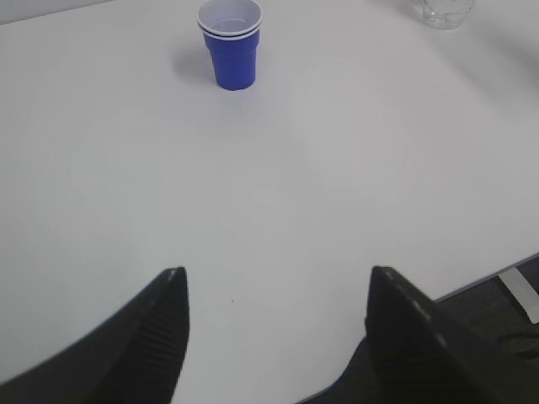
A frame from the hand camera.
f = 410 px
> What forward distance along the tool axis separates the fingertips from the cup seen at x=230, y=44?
0.367 meters
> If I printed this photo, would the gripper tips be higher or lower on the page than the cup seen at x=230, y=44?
lower
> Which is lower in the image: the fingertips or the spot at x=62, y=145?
the fingertips
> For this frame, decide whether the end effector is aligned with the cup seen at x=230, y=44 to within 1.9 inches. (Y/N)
N
